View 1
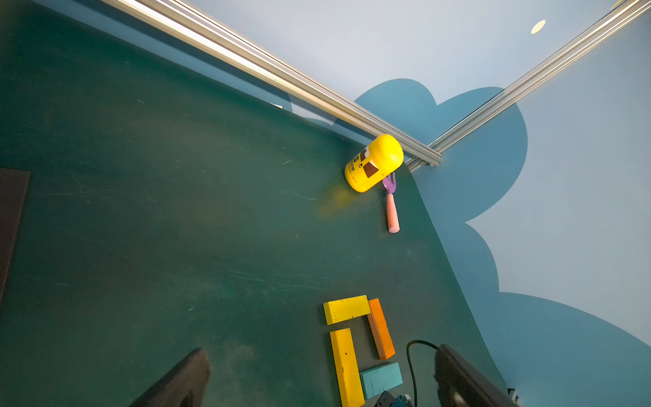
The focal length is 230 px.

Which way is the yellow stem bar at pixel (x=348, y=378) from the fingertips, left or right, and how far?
Around 0.034 m right.
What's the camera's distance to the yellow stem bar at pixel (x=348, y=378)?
0.297 m, roughly.
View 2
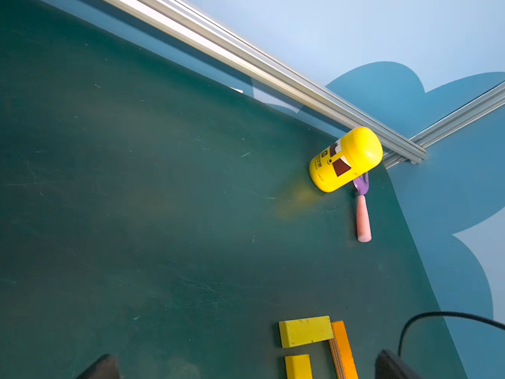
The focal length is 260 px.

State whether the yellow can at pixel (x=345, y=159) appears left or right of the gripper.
Right, no doubt.
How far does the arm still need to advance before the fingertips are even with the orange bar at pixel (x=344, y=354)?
The orange bar at pixel (x=344, y=354): 0.167 m.
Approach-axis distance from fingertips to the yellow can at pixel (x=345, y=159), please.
Approximately 0.348 m.
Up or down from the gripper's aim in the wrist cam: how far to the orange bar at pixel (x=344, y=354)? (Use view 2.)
I'd say 0.243 m down.
